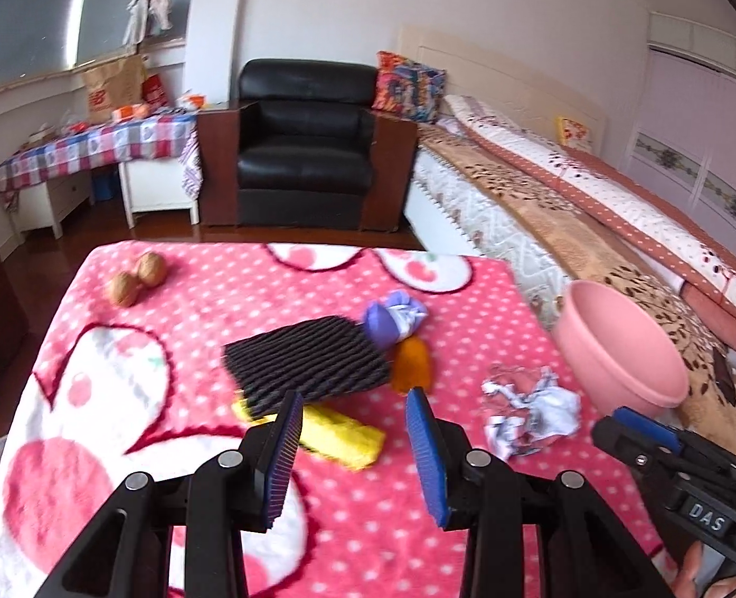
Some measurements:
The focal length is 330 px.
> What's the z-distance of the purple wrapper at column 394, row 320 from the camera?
It's 0.265 m away.
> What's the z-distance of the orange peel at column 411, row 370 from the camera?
It's 0.247 m away.
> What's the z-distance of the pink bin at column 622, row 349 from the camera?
It's 0.391 m away.
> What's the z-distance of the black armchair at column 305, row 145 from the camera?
It's 1.285 m away.
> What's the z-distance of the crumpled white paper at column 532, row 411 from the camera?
It's 0.193 m away.
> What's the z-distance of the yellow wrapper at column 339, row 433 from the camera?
It's 0.176 m away.
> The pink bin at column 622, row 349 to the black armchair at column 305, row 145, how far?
1.340 m
